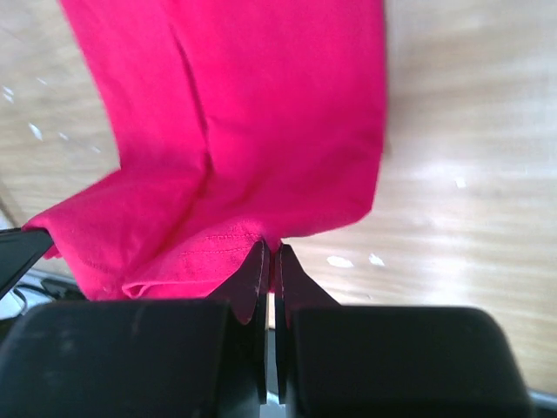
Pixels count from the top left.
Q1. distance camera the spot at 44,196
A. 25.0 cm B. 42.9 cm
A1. B.

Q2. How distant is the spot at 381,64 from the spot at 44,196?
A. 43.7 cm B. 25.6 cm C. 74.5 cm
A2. A.

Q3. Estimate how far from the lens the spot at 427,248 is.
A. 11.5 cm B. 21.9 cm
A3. B.

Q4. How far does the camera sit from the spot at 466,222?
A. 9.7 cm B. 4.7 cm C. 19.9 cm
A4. C.

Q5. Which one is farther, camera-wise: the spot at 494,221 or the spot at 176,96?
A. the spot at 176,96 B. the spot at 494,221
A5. A.

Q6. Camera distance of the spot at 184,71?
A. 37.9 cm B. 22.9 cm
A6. B.

